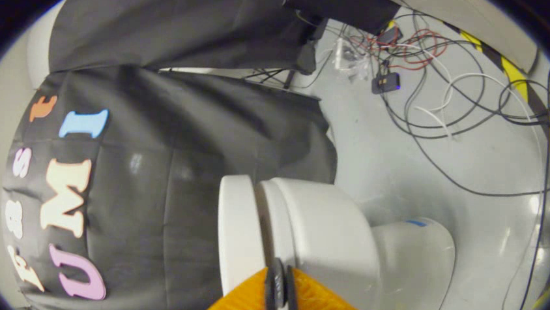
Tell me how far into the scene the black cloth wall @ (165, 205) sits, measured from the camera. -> That's 0.737 m.
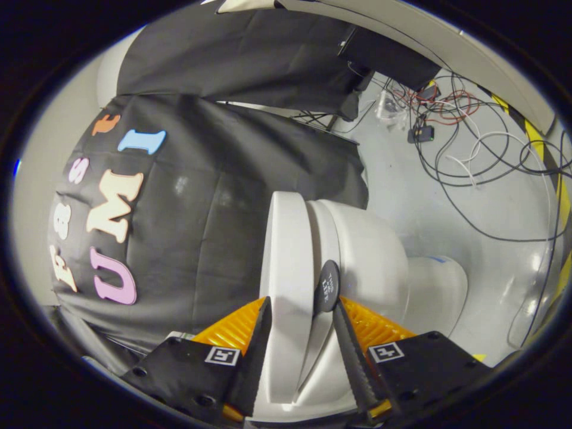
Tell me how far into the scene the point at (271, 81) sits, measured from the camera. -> That's 0.827 m.
